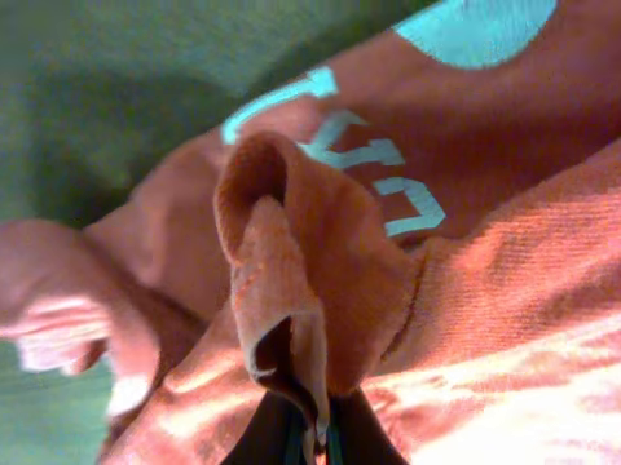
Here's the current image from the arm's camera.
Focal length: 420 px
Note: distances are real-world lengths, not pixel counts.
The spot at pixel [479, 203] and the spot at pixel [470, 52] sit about 3.9 cm from each other.
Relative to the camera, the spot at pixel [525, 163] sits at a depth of 10.6 cm.
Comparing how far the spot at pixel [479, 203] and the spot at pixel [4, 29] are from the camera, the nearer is the spot at pixel [479, 203].
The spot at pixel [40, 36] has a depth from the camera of 13.9 cm.
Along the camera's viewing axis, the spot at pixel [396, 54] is 10.6 cm out.
